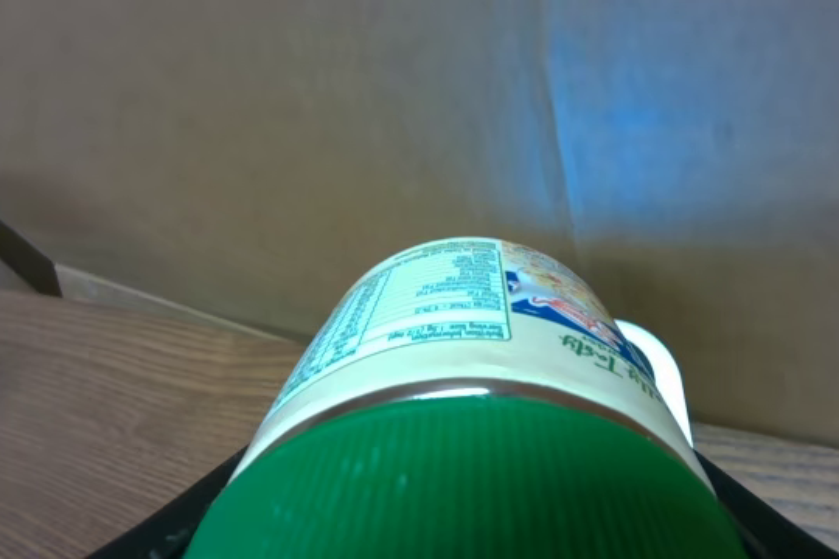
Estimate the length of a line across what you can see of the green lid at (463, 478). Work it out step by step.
True size ~ 5.7 cm
Opposite edges: (236, 478), (698, 478)
Size in pixels = 698 - 236 = 462 px
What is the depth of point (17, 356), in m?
0.39
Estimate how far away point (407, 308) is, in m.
0.08
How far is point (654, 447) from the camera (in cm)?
6.3
